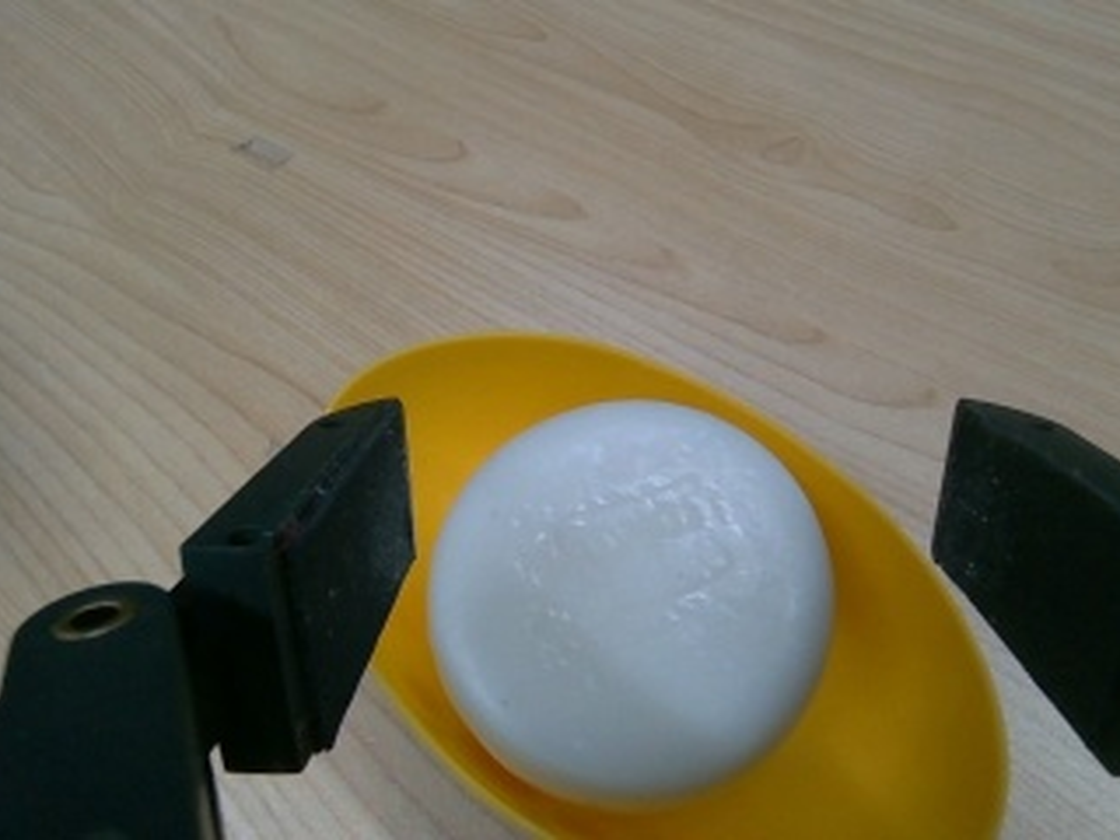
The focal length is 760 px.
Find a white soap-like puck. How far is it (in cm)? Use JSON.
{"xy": [631, 603], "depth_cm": 11.2}
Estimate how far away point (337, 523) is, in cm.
7.5
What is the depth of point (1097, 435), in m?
0.188
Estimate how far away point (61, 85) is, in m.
0.287
